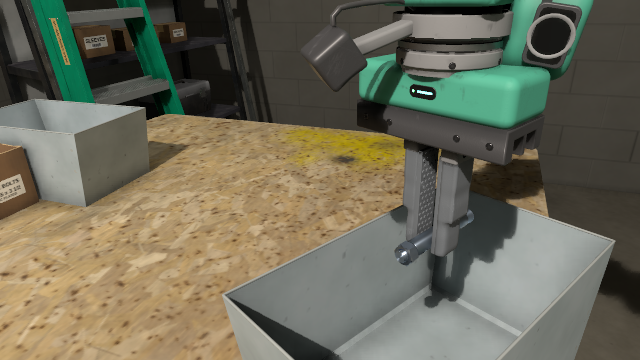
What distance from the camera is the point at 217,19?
3386 mm

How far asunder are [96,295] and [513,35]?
1.822 feet

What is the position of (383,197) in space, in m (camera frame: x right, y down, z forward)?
(0.115, 0.032, 0.800)

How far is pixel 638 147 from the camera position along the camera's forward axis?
269.3 centimetres

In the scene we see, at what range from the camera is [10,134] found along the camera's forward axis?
0.78 meters

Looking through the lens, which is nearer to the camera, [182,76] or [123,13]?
[123,13]

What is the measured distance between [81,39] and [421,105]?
6.972 ft

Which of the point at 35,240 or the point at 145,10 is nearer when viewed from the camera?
the point at 35,240

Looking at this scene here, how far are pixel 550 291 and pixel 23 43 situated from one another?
230.7cm

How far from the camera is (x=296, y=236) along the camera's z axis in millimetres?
684

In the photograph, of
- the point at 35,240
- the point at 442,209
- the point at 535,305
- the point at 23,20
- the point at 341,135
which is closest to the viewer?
the point at 442,209

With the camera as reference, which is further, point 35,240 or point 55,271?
point 35,240

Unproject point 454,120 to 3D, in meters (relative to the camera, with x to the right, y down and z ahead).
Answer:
(0.078, -0.035, 0.257)

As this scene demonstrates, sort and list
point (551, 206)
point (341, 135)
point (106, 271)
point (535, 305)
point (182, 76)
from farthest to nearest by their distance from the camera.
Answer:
point (182, 76)
point (551, 206)
point (341, 135)
point (106, 271)
point (535, 305)

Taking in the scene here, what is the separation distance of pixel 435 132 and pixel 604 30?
2.87 m

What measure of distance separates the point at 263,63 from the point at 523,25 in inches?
129.66

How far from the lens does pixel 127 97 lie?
173.9 cm

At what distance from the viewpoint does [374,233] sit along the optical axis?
17.64 inches

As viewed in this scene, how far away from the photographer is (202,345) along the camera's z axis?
48.1 centimetres

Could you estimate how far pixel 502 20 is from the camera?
23.8cm

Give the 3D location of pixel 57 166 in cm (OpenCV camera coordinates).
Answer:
(-46.1, -2.4, 77.5)

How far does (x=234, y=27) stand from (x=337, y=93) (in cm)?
94.9

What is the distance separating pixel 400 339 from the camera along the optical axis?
477 mm
